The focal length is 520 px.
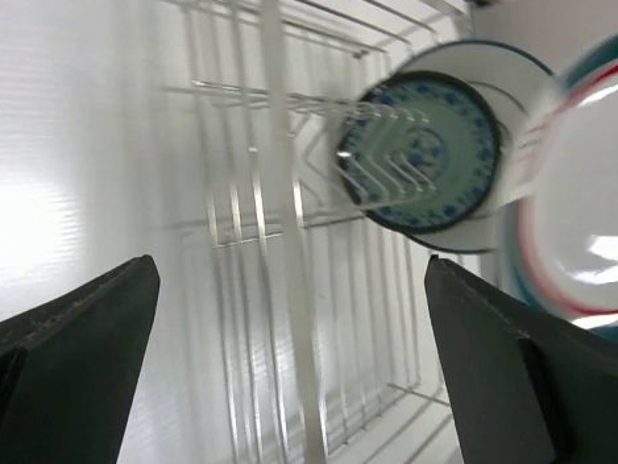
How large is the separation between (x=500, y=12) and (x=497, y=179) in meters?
0.713

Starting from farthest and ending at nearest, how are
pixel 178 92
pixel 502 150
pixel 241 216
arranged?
1. pixel 502 150
2. pixel 241 216
3. pixel 178 92

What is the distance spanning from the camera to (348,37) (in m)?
0.528

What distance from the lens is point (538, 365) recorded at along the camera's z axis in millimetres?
78

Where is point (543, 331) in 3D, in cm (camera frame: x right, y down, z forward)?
(4.0, 1.7, 8.9)

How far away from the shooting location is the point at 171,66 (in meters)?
0.350

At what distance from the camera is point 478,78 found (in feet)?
1.560

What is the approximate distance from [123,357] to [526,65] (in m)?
0.441

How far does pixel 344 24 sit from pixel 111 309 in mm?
478

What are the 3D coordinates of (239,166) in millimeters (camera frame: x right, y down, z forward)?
(-54, -51, 397)

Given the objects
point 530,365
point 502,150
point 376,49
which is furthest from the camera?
point 376,49

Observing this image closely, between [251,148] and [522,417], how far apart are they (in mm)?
348

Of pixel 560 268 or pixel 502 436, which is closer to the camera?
pixel 502 436

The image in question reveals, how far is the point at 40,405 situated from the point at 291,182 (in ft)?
0.646

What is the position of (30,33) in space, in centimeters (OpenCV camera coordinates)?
(-15.1, -10.8, 27.4)

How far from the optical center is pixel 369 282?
0.543 meters

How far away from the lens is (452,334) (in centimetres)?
12.4

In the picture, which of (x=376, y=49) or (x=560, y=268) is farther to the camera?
(x=376, y=49)

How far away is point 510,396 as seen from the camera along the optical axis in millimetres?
89

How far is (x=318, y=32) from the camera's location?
0.488 meters

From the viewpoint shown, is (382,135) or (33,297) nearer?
(33,297)

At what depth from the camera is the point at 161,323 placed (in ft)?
1.100
